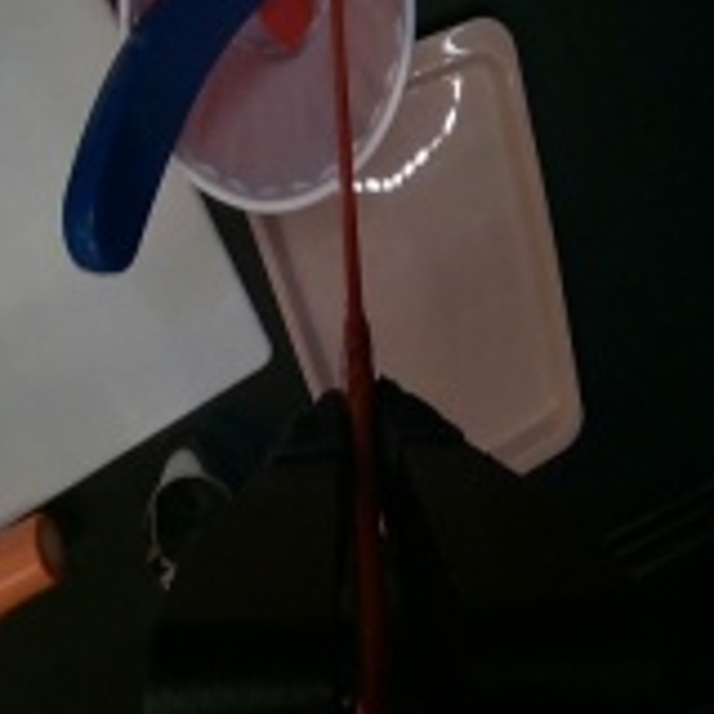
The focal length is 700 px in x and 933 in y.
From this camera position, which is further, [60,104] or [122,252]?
[60,104]

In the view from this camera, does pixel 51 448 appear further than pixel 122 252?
Yes

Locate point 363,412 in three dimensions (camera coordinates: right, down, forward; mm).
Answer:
(1, 7, 125)

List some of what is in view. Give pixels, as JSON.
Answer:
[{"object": "red knife", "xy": [354, 332]}]

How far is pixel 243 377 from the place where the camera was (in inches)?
17.19

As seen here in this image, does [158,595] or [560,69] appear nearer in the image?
[560,69]

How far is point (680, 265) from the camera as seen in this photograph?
452 millimetres

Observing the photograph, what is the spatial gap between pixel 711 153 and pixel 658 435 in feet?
0.486

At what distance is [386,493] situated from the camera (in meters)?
0.120

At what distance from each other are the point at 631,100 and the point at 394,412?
0.346 metres

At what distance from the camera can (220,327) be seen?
423mm

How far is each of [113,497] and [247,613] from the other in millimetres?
411

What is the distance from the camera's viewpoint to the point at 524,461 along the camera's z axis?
483mm

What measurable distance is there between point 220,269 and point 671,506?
349 mm

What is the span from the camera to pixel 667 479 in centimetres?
50.8

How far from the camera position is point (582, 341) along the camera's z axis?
18.16 inches

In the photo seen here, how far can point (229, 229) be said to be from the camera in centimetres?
40.3

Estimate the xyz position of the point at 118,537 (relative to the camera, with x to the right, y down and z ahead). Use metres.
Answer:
(-0.162, 0.092, 0.466)
